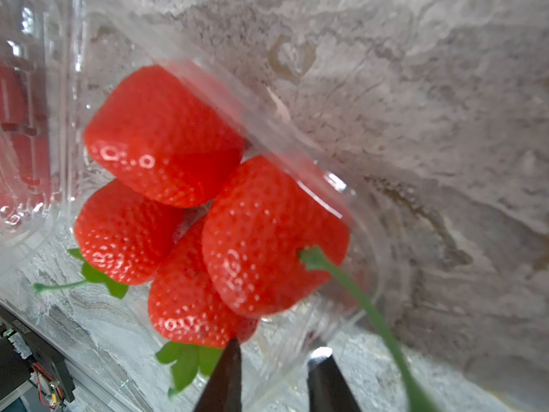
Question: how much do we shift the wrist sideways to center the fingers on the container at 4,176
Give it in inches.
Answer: I'd say 5.4 inches left.

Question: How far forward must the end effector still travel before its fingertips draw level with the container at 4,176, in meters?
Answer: About 0.069 meters.

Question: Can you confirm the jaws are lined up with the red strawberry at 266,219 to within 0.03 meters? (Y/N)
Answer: N

